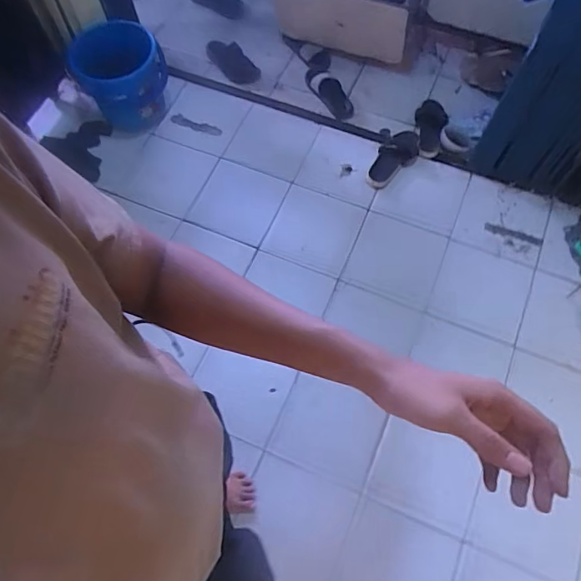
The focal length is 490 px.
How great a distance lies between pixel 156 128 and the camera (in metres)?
1.768

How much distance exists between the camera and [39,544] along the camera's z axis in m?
0.269

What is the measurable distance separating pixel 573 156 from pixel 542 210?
0.194 metres

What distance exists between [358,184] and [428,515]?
1.064 metres

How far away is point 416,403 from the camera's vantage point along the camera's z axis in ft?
1.196

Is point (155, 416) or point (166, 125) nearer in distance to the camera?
point (155, 416)

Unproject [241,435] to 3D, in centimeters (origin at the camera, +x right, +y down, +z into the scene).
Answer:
(-14.2, 42.0, 142.6)

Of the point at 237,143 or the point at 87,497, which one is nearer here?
the point at 87,497

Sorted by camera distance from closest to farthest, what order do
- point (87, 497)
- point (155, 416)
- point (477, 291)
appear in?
point (87, 497)
point (155, 416)
point (477, 291)

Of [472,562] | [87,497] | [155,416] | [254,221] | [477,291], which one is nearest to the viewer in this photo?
[87,497]

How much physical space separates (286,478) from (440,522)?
1.421ft

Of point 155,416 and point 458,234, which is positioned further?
point 458,234

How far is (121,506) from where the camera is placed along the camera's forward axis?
13.27 inches

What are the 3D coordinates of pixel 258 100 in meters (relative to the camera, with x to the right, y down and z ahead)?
(-0.122, -0.719, 1.862)

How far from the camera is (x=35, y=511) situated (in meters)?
0.267

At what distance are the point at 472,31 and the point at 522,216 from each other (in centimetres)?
81.9

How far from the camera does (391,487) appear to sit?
54.03 inches

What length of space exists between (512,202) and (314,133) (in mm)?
746

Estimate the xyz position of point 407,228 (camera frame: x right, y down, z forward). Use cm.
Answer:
(40.6, -21.5, 170.2)

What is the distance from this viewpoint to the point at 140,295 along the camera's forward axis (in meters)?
0.422

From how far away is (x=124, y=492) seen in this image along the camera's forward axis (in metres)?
0.341

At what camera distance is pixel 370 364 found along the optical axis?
38.4 cm

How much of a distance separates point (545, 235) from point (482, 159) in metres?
0.351
